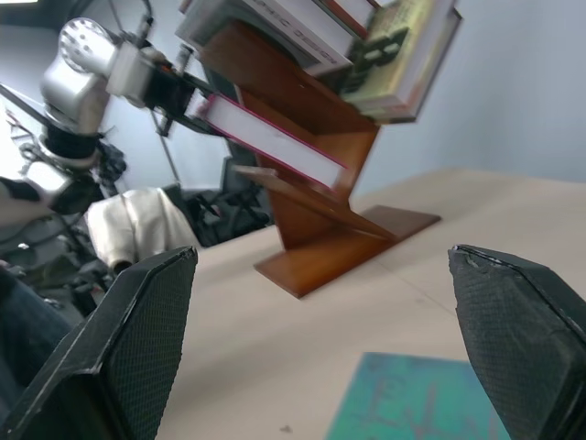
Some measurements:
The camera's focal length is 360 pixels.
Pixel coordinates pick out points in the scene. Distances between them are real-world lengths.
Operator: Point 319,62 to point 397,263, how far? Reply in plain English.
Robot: Somewhere around 288 mm.
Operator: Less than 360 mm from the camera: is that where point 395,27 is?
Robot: No.
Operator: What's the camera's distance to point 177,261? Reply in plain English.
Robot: 86 mm or so.
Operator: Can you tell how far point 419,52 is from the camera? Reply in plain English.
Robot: Point 419,52 sits about 439 mm away.
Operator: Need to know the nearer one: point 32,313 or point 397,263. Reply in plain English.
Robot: Point 397,263 sits closer.
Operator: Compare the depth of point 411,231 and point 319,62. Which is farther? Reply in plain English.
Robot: Point 411,231 is the more distant one.
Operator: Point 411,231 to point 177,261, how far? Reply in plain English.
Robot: My estimate is 538 mm.
